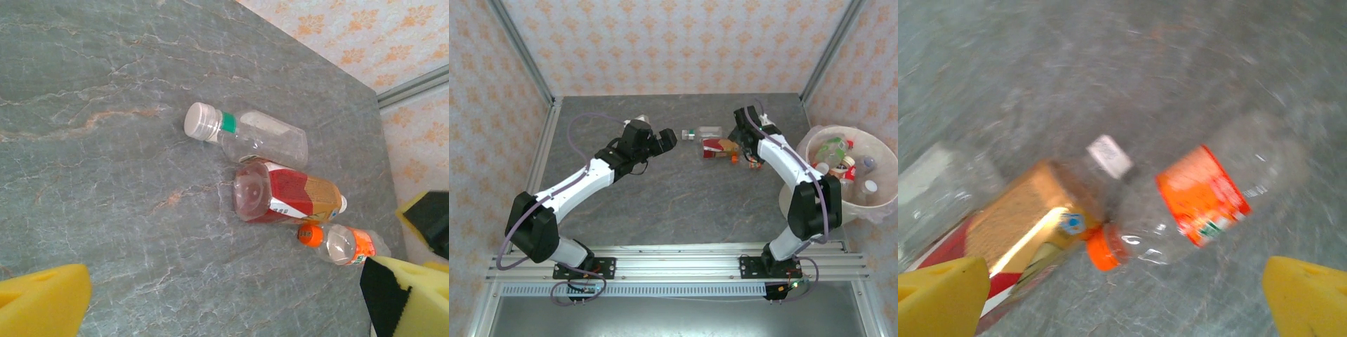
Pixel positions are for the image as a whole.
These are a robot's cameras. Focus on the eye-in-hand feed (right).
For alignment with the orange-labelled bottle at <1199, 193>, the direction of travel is right.
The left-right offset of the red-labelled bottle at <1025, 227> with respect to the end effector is six centimetres to the left.
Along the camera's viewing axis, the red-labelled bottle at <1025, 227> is seventeen centimetres out.
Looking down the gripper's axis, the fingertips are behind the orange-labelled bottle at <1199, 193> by seven centimetres.
